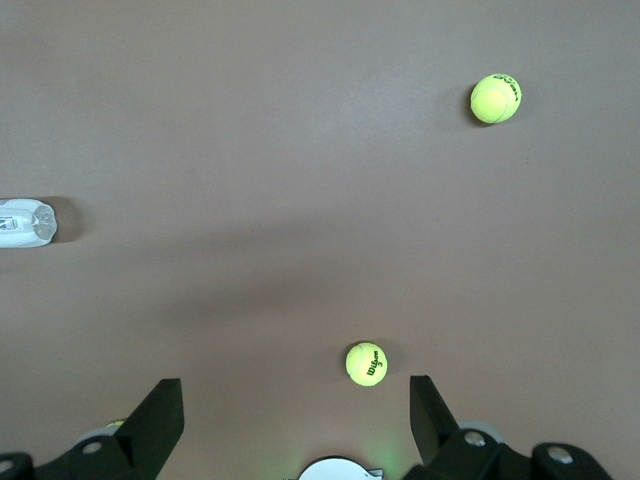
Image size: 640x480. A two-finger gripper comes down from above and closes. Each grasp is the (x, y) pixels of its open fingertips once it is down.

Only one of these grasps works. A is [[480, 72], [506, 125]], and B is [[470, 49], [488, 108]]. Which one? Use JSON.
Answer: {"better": "A", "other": "finger_hits_object"}

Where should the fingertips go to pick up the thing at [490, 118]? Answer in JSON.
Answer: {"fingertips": [[485, 70], [499, 129]]}

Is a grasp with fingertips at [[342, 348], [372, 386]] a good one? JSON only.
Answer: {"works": true}

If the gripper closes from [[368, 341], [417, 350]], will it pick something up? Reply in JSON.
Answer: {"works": false, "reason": "slips"}

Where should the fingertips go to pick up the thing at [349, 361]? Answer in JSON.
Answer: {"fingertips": [[340, 366], [391, 357]]}

